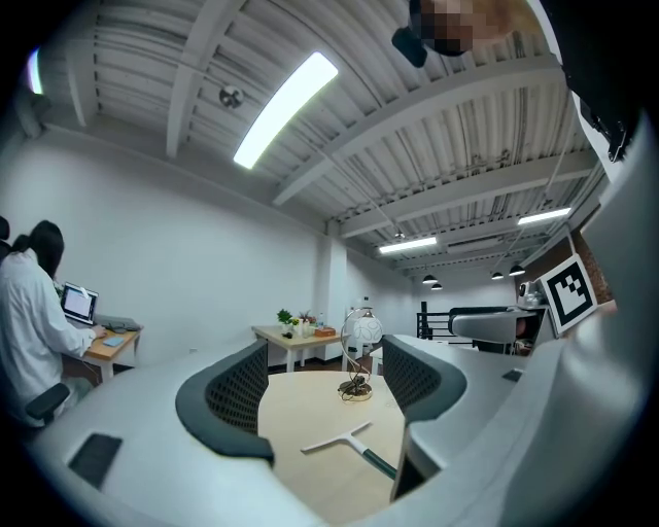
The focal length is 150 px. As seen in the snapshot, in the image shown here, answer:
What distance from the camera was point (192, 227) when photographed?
5.164ft

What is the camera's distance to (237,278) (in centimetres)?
199.7

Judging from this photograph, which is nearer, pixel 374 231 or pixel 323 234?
pixel 323 234

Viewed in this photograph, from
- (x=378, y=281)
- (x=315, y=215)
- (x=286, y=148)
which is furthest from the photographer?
(x=378, y=281)

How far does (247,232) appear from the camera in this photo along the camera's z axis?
2.166 meters

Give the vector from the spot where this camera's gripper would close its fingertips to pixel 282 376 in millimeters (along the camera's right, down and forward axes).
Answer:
(-251, 563, 593)

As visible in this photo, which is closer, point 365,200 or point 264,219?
point 264,219

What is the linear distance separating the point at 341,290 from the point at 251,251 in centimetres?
197.7

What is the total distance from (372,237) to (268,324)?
3496 millimetres

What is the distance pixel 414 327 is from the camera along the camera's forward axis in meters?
5.698

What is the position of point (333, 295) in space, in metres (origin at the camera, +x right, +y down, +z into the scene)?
(0.100, 0.699, 3.088)

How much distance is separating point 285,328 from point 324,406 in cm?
162.6

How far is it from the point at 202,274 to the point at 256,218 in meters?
1.156

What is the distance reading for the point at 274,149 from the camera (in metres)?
1.748

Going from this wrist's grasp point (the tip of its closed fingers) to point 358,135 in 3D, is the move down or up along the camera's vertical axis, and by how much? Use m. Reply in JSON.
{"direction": "up", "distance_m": 1.294}

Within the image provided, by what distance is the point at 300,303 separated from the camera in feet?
9.148

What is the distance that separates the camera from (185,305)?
145.2 centimetres

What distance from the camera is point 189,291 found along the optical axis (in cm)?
151.1

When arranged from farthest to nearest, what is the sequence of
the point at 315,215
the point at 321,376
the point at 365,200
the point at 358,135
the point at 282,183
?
the point at 315,215, the point at 365,200, the point at 282,183, the point at 358,135, the point at 321,376

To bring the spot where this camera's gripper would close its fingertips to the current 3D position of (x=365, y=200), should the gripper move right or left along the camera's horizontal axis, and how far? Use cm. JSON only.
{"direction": "right", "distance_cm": 68.5}

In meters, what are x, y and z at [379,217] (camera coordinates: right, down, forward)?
(0.999, -0.855, 2.882)

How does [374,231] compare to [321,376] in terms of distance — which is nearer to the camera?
[321,376]

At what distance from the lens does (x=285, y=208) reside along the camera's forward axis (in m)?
2.672

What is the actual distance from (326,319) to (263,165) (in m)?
2.868

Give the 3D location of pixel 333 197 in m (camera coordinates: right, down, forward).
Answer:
(0.092, -1.191, 2.739)

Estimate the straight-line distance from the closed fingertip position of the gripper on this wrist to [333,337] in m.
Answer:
1.937

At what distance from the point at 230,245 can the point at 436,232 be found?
15.183ft
